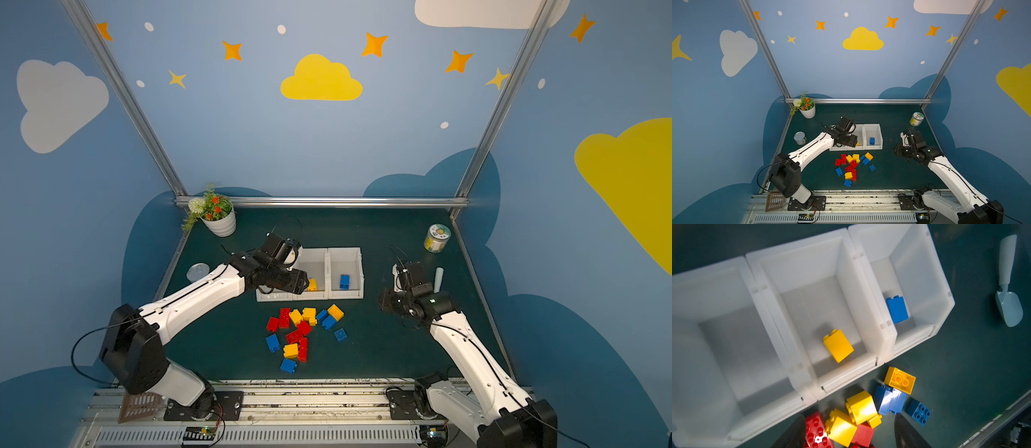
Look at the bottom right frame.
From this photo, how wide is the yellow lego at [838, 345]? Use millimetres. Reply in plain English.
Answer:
In reality, the yellow lego at [838, 345] is 32 mm wide.
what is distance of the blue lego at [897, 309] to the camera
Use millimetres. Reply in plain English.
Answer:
Relative to the camera, the blue lego at [897, 309] sits at a depth of 218 mm.
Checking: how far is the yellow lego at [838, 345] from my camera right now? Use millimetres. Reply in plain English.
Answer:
Judging by eye, the yellow lego at [838, 345] is 195 mm from the camera.
